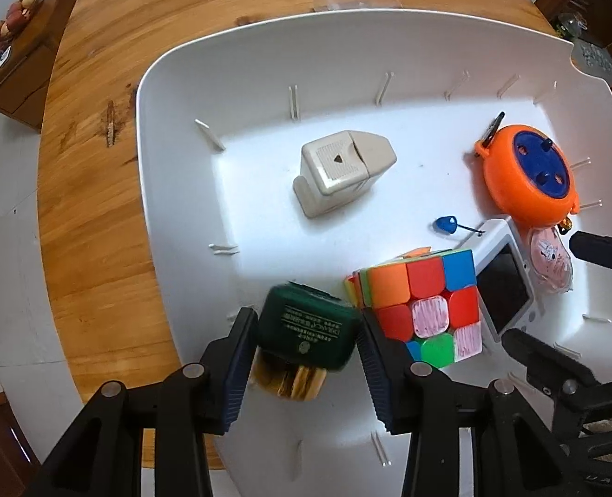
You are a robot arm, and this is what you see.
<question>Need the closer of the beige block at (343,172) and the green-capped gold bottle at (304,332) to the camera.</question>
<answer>The closer one is the green-capped gold bottle.</answer>
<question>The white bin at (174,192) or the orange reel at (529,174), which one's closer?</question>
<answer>The white bin is closer to the camera.</answer>
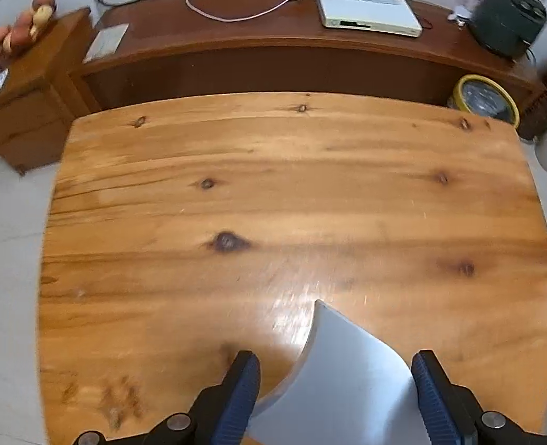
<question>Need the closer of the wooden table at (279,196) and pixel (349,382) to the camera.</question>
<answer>The closer one is pixel (349,382).</answer>
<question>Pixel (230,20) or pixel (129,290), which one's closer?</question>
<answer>Pixel (129,290) is closer to the camera.</answer>
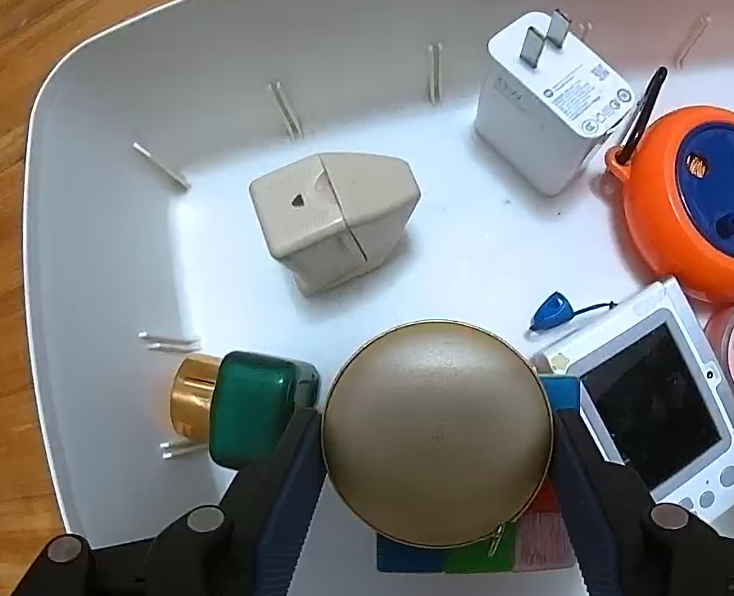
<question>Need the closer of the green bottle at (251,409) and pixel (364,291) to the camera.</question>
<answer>The closer one is the green bottle at (251,409).</answer>
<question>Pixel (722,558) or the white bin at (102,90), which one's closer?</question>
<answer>Pixel (722,558) is closer to the camera.</answer>
